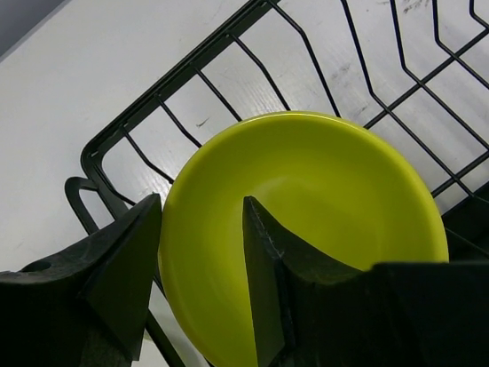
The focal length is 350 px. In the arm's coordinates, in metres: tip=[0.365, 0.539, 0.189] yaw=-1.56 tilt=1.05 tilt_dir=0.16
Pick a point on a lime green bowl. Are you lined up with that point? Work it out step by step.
Lime green bowl: pixel (321, 216)
Spot straight below the gripper: (204, 203)
Gap right in the picture ≈ 0.050 m
Gap up in the picture ≈ -0.007 m
Picture right, in the arm's axes = (cos(yaw), sin(yaw)) = (cos(-1.56), sin(-1.56)) = (0.011, -1.000)
Picture up, in the arm's axes = (-sin(yaw), cos(yaw)) = (1.000, 0.011)
Move = gap right × picture right + gap up × picture up = 0.050 × (0.011, -1.000) + (-0.007) × (1.000, 0.011) = (-0.006, -0.050) m
Goal = tip + move = (0.365, 0.539) + (-0.006, -0.050) = (0.359, 0.489) m
Distance to move = √((-0.006)² + (-0.050)²) = 0.050 m
Lined up (within 0.02 m)? 0.050 ≥ 0.02, so no
